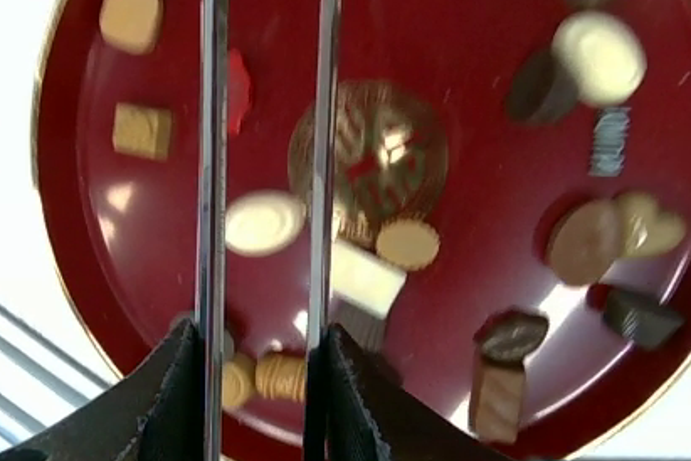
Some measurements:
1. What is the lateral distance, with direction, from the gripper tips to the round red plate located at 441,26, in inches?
From here, 2.8 inches right.
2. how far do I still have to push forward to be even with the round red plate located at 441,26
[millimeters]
167 millimeters forward.
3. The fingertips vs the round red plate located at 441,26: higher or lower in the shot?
The fingertips are lower in the shot.
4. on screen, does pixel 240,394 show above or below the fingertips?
Pixel 240,394 appears below the fingertips in the picture.
